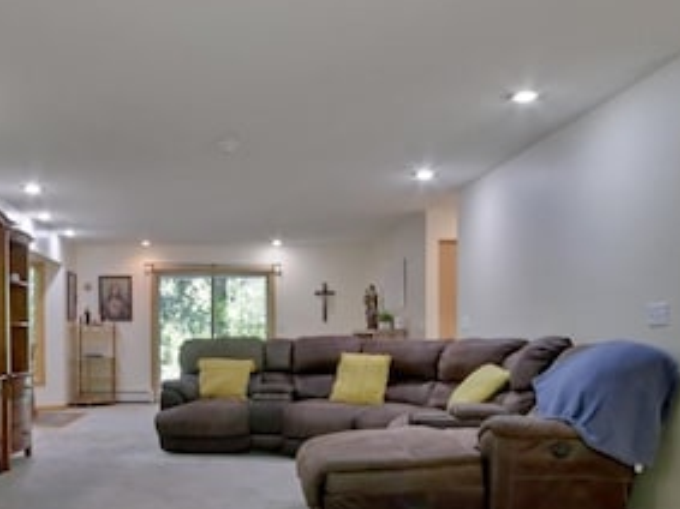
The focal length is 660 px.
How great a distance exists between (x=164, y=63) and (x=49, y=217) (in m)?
4.88

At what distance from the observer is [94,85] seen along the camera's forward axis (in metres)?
3.56

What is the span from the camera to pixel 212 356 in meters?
6.47

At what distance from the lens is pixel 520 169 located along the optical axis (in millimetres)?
5627

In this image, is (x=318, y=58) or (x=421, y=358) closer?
(x=318, y=58)

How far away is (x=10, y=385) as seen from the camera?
4.82 meters

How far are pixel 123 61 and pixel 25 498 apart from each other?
273cm

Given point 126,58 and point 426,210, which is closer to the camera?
point 126,58

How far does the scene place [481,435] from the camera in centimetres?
364

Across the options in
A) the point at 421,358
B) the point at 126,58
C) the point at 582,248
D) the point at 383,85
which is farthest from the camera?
the point at 421,358

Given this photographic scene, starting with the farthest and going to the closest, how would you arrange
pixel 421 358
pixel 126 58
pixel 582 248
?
pixel 421 358 → pixel 582 248 → pixel 126 58

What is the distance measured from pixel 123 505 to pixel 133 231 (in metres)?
5.59

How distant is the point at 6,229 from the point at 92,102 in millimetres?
1729

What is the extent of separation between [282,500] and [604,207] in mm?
2654

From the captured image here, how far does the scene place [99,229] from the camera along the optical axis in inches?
334

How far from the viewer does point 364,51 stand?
342 centimetres

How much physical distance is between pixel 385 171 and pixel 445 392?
6.40ft

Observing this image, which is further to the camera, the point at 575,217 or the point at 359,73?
the point at 575,217

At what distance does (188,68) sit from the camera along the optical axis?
3451mm

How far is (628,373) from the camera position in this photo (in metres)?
3.65

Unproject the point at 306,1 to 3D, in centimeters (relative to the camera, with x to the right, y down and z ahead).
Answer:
(-17, -104, 286)

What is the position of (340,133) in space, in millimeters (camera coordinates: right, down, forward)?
(-42, -828, 4774)

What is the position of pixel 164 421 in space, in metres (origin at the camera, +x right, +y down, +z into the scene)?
(-1.54, 1.46, 5.51)
